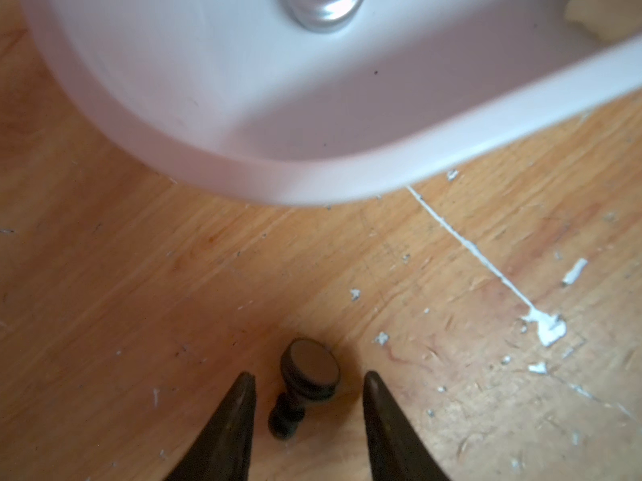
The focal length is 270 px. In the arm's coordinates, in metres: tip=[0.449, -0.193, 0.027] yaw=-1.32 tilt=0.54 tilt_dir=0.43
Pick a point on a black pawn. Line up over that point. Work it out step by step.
Black pawn: pixel (305, 387)
Spot straight below the gripper: (307, 385)
Offset right in the picture ≈ 0.001 m
Offset up in the picture ≈ 0.004 m
Picture right, in the arm's axes = (cos(yaw), sin(yaw)) = (cos(-1.32), sin(-1.32)) = (0.248, -0.969)
Picture up, in the arm's axes = (-sin(yaw), cos(yaw)) = (0.969, 0.248)
Move = offset right × picture right + offset up × picture up = 0.001 × (0.248, -0.969) + 0.004 × (0.969, 0.248) = (0.004, 0.000) m
Goal = tip + move = (0.449, -0.193) + (0.004, 0.000) = (0.453, -0.193) m
Length of the move = √(0.004² + 0.000²) = 0.004 m
Already lined up (within 0.02 m)? 0.004 < 0.02, so yes
